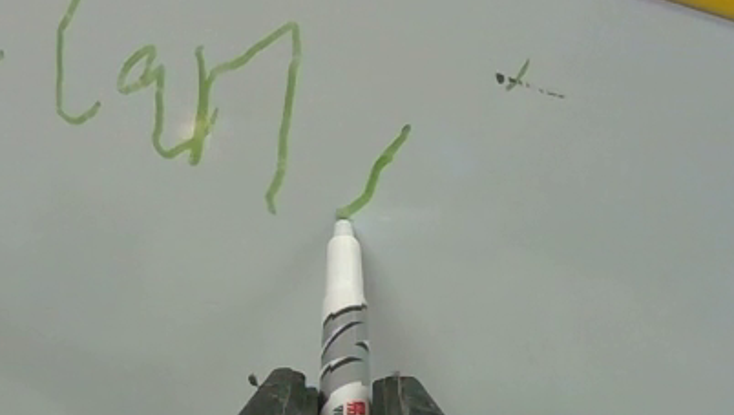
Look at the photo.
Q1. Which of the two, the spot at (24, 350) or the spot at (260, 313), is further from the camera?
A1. spot at (24, 350)

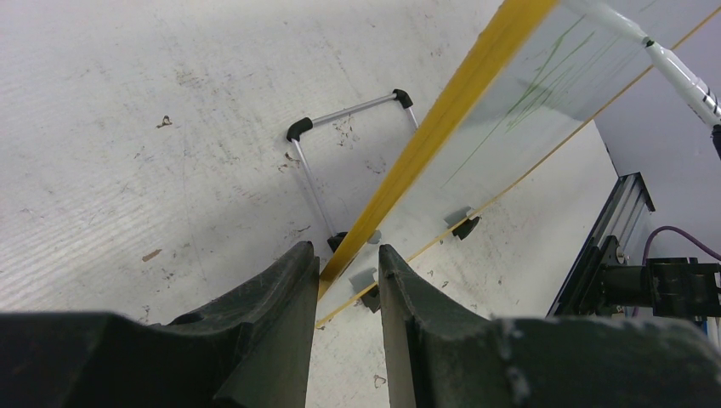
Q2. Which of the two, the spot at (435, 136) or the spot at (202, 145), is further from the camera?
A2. spot at (202, 145)

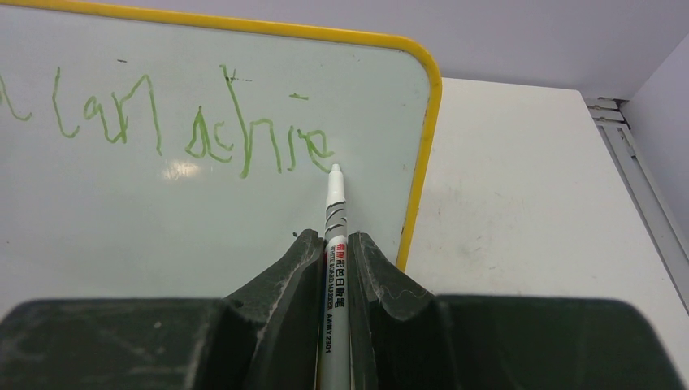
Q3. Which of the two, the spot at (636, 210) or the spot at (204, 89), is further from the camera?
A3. spot at (636, 210)

